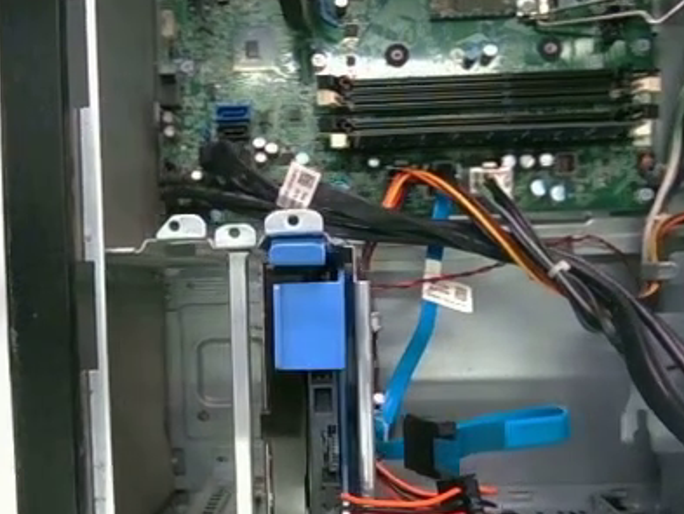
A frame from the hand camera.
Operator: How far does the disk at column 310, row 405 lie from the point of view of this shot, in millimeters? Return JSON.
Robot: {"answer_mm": 211}
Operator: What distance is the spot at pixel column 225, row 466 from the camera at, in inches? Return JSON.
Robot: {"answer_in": 14.0}
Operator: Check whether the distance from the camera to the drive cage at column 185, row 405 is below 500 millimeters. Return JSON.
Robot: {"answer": true}
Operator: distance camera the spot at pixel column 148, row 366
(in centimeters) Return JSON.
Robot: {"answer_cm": 32.1}
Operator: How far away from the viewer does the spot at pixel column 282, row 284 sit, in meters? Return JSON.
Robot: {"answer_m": 0.208}
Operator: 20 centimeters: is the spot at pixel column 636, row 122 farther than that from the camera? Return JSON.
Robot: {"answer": true}
